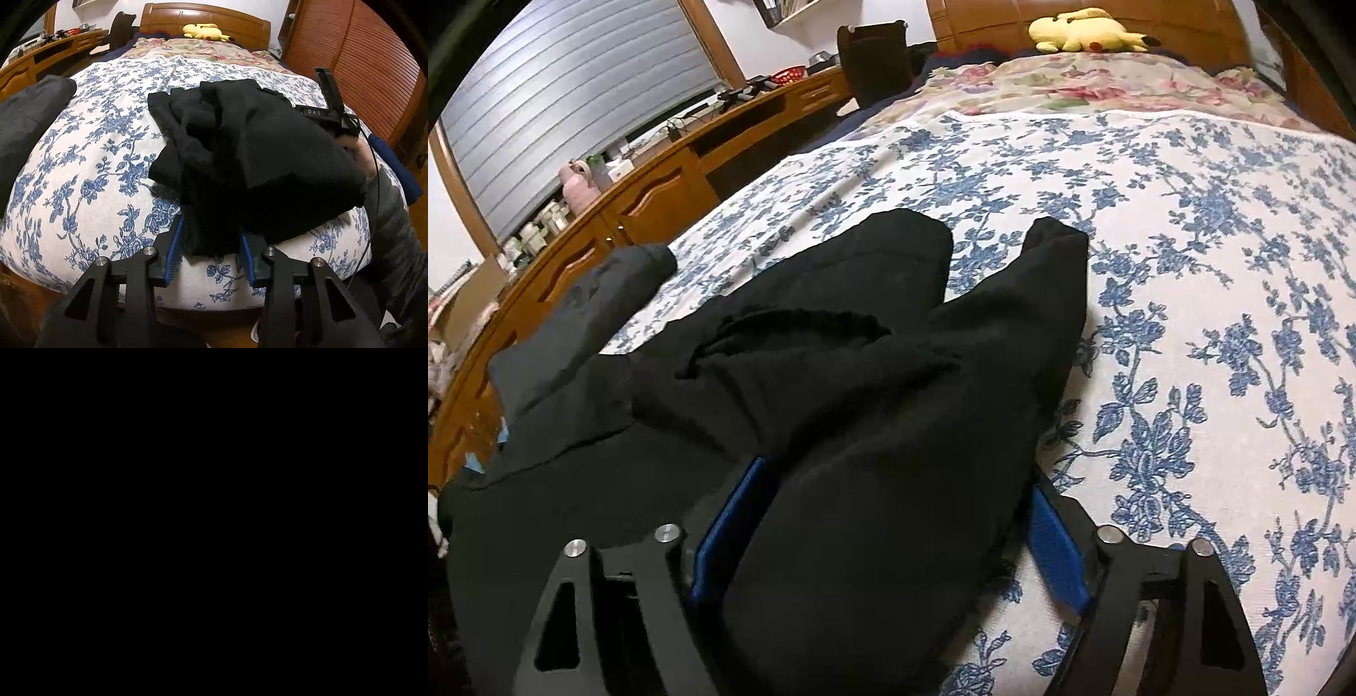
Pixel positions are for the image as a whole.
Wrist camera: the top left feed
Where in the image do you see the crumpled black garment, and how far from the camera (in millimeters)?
(241, 150), 94 millimeters

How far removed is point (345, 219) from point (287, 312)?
0.677 ft

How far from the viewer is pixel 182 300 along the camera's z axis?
9.2 centimetres

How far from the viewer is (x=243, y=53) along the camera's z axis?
3.450 feet

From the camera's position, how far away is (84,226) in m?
0.10

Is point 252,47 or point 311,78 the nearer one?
point 311,78

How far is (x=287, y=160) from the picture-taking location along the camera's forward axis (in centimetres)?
9.4

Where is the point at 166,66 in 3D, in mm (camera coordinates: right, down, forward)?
(-147, -391, 449)

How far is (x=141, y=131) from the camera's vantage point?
20.0 cm

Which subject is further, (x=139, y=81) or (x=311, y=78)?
(x=311, y=78)

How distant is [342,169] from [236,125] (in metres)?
0.09

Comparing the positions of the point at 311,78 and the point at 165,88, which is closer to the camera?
the point at 165,88

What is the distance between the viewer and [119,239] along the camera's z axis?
10.1 cm

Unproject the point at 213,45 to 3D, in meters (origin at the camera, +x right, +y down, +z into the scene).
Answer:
(0.024, -1.144, 1.046)

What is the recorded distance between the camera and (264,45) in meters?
1.28

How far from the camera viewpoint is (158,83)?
0.33 metres

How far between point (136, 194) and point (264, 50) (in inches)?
78.34

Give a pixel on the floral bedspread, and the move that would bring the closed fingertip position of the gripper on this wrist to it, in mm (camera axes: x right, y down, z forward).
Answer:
[88, 166], offset (-126, -50, 6)

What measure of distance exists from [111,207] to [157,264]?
0.07 meters
